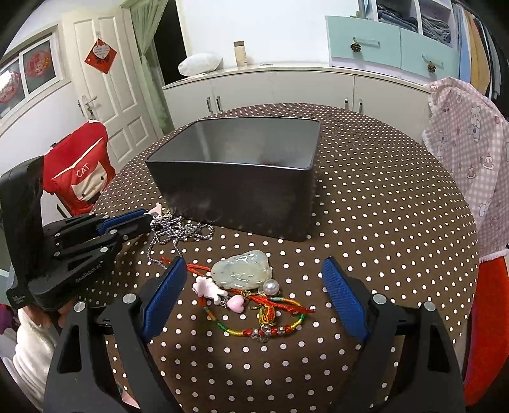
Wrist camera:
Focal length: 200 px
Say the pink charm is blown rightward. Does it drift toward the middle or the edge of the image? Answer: the middle
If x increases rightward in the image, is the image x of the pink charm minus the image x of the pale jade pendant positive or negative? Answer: negative
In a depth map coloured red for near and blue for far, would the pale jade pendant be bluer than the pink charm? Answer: no
